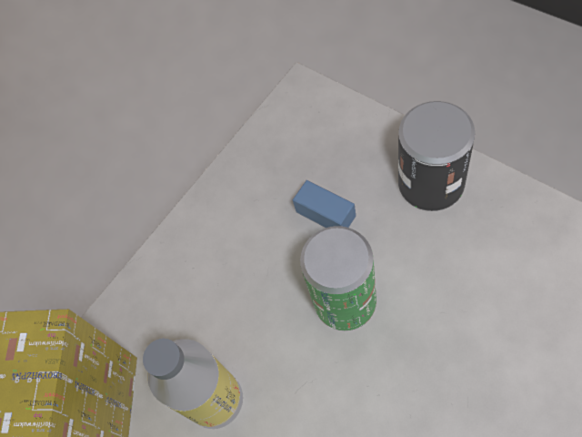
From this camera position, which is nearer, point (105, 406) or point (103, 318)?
point (105, 406)

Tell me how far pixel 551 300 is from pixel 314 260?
0.852 ft

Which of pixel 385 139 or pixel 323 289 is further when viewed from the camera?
pixel 385 139

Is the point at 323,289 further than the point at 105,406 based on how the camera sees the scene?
No

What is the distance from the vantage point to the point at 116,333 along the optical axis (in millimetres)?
713

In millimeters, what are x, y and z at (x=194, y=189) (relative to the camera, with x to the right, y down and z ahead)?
(-116, -34, 780)

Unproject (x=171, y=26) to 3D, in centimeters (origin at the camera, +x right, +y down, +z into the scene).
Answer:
(-37.1, -59.4, 202.0)

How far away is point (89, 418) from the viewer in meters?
0.576

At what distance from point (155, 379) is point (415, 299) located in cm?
28.7

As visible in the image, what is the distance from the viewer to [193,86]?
6.246 ft

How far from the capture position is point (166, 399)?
1.776 feet

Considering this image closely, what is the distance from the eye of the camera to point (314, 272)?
1.903ft

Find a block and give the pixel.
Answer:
[324,206]

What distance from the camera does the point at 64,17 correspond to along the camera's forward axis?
82.85 inches

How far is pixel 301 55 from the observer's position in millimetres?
1897

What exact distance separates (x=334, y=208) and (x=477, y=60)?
4.152ft

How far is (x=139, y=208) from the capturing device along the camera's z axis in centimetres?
174.4

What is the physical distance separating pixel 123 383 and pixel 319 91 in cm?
41.8
